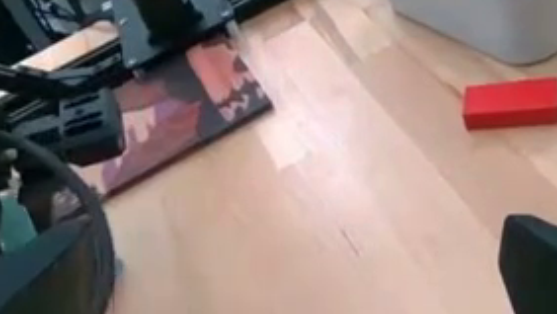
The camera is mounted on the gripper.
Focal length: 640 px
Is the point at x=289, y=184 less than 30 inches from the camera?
Yep

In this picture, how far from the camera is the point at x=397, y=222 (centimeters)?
41.1

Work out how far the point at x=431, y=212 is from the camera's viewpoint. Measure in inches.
16.0

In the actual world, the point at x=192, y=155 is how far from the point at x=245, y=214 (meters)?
0.098

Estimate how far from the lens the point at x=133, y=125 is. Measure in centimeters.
58.9

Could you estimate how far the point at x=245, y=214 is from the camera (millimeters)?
463

